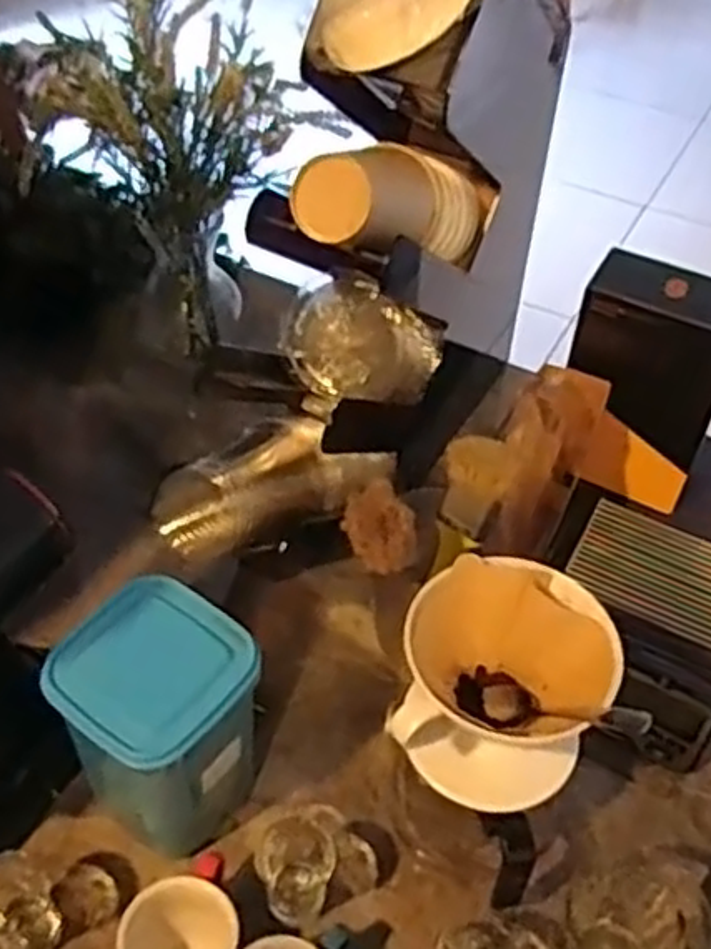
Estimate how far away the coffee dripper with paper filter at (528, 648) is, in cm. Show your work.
Edge pixels: (501, 555), (501, 814)
Physical size ≈ 14.9 cm
Size in pixels = 814 − 555 = 259 px
Focal length ≈ 1000 px
Distance from the camera = focal length × physical size / size in pixels = 1000 × 14.9 / 259 = 57.5 cm
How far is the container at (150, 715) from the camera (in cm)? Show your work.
Edge pixels: (60, 641), (246, 796)
Physical size ≈ 14.8 cm
Size in pixels = √((246 − 60)² + (796 − 641)²) = 242 px
Distance from the camera = focal length × physical size / size in pixels = 1000 × 14.8 / 242 = 61.2 cm
